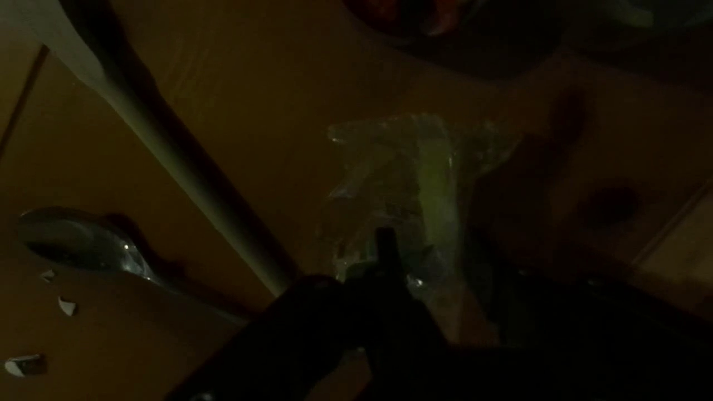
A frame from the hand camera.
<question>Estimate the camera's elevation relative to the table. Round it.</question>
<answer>21 centimeters</answer>
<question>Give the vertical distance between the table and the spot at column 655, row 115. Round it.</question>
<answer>0 centimeters</answer>
